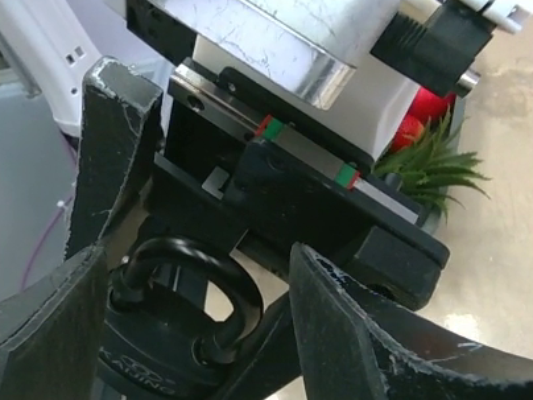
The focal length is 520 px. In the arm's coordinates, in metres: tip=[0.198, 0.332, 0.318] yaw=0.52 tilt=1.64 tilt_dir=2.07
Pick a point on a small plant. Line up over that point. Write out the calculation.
Small plant: pixel (426, 166)
Spot straight below the gripper: (196, 253)
Error right in the picture ~ 0.124 m
Error up in the picture ~ 0.202 m
Picture right, in the arm's axes = (cos(yaw), sin(yaw)) = (cos(0.52), sin(0.52)) = (0.868, 0.497)
Picture up, in the arm's axes = (-sin(yaw), cos(yaw)) = (-0.497, 0.868)
Move = error right * picture right + error up * picture up = 0.124 * (0.868, 0.497) + 0.202 * (-0.497, 0.868) = (0.007, 0.237) m
Goal = tip + move = (0.198, 0.332) + (0.007, 0.237) = (0.205, 0.569) m
Length of the move = sqrt(0.007**2 + 0.237**2) = 0.237 m
Lined up to begin with (within 0.02 m)? 0.237 >= 0.02, so no
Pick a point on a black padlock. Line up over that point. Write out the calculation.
Black padlock: pixel (166, 354)
Spot straight below the gripper: (196, 253)
Error right in the picture ~ -0.021 m
Error up in the picture ~ -0.011 m
Picture right, in the arm's axes = (cos(yaw), sin(yaw)) = (cos(0.52), sin(0.52)) = (0.868, 0.497)
Picture up, in the arm's axes = (-sin(yaw), cos(yaw)) = (-0.497, 0.868)
Move = error right * picture right + error up * picture up = -0.021 * (0.868, 0.497) + (-0.011) * (-0.497, 0.868) = (-0.013, -0.020) m
Goal = tip + move = (0.198, 0.332) + (-0.013, -0.020) = (0.185, 0.312) m
Length of the move = sqrt((-0.013)**2 + (-0.020)**2) = 0.024 m
Lined up to begin with (within 0.02 m)? 0.024 >= 0.02, so no
